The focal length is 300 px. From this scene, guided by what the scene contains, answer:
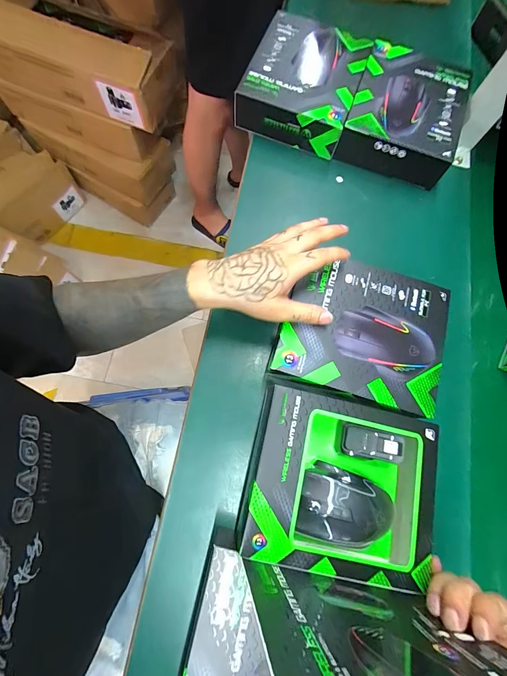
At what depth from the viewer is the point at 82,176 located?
1.13 metres

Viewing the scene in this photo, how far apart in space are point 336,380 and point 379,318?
3.53 inches

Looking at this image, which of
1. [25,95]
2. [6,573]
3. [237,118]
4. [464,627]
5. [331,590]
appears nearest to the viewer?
[6,573]

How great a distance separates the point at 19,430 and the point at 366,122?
1.701 ft

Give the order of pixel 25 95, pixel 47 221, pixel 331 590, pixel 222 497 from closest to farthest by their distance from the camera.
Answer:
1. pixel 331 590
2. pixel 222 497
3. pixel 25 95
4. pixel 47 221

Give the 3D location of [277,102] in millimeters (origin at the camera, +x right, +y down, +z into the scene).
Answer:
(34, -326, 415)

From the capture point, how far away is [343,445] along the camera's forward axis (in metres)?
0.33

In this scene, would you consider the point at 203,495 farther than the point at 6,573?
Yes

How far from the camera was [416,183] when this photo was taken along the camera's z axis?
1.438 ft

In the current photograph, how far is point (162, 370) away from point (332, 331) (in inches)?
35.70

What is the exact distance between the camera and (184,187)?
4.036 ft

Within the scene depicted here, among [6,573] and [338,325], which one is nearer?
[6,573]

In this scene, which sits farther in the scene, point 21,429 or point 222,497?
point 222,497

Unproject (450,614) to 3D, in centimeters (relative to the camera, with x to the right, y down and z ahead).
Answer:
(15.2, 21.3, 23.2)

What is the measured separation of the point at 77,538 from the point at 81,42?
1.09 metres

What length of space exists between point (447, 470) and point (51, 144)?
1.40 metres

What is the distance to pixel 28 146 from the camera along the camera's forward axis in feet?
3.38

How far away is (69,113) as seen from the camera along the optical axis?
0.89 meters

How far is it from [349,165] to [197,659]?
602 millimetres

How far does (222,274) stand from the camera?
0.972 feet

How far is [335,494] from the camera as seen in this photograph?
1.004 feet

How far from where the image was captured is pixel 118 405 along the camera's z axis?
0.53 meters

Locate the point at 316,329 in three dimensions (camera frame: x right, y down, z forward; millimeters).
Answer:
(71, -10, 338)
